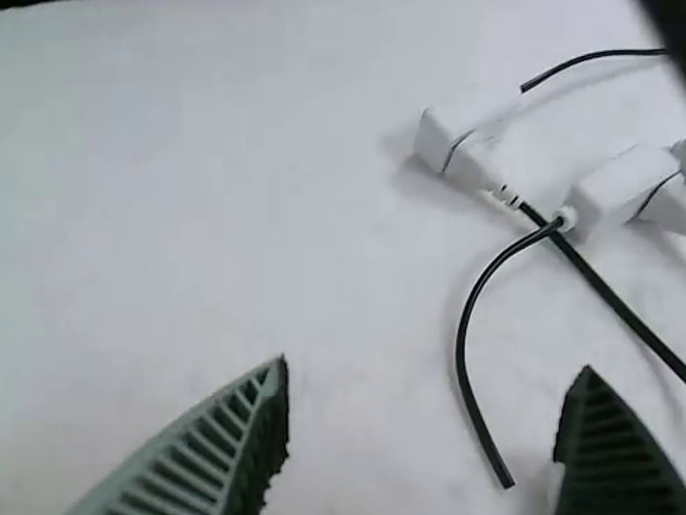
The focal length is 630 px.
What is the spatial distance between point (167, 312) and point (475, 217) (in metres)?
0.14

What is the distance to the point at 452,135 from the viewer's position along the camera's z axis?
0.909ft

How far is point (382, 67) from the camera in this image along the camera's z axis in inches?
13.47

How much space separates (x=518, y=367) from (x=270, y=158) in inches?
5.95

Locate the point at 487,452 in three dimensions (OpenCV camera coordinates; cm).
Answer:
(5.3, 7.1, 23.2)

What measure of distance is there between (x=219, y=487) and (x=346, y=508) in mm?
145

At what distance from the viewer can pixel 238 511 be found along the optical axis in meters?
0.09

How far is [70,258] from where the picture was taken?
0.28m

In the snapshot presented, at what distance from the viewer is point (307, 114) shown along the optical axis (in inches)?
12.81

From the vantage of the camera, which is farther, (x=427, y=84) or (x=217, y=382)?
(x=427, y=84)

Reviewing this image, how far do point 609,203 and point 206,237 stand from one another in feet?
0.58

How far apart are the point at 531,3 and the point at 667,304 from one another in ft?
0.64

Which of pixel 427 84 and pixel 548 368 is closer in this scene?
pixel 548 368

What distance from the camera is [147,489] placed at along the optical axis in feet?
0.29

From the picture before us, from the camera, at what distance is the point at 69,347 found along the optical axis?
0.846ft

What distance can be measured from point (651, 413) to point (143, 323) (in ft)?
0.67

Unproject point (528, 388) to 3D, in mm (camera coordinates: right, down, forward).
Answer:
(72, 51, 247)

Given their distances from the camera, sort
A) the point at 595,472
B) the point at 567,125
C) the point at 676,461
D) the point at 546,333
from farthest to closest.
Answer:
the point at 567,125, the point at 546,333, the point at 676,461, the point at 595,472

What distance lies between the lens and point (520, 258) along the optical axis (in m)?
0.28

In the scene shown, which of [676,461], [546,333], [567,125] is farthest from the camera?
[567,125]

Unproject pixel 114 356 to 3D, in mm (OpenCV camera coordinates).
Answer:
(-94, 40, 256)

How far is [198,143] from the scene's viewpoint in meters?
0.32
